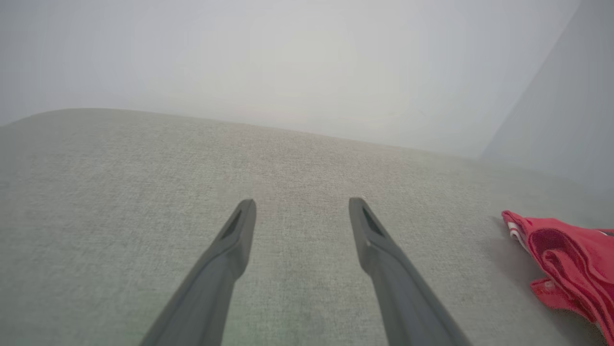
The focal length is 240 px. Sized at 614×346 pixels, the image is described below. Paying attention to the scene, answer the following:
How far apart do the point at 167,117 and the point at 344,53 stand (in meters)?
0.372

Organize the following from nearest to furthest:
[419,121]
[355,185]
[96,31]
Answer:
[355,185] → [96,31] → [419,121]

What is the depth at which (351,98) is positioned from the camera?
1.845 feet

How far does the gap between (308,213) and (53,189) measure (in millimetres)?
221

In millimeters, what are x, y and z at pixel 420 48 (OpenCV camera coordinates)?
(259, -254, 511)

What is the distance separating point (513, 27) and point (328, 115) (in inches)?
17.83

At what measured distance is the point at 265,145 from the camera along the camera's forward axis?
30.5cm

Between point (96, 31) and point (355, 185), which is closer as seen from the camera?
point (355, 185)

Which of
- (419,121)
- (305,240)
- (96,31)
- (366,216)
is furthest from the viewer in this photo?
(419,121)

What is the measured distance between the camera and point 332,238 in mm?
190

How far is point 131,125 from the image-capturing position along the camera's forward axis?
307 millimetres

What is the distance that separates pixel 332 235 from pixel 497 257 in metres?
0.153

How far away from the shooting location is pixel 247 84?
1.738 ft

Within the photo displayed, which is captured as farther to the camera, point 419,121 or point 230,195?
point 419,121

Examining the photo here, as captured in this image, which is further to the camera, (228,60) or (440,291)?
(228,60)

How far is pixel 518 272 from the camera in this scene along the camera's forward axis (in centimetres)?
19.2

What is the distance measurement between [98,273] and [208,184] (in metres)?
0.103

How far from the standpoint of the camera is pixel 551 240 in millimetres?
182

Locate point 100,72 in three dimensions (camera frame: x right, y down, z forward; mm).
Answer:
(-440, -199, 499)

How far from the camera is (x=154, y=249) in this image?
161mm

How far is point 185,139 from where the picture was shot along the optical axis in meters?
0.293

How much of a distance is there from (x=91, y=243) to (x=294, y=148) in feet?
0.708

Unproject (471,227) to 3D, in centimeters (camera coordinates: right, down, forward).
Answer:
(16.8, 6.3, 23.0)
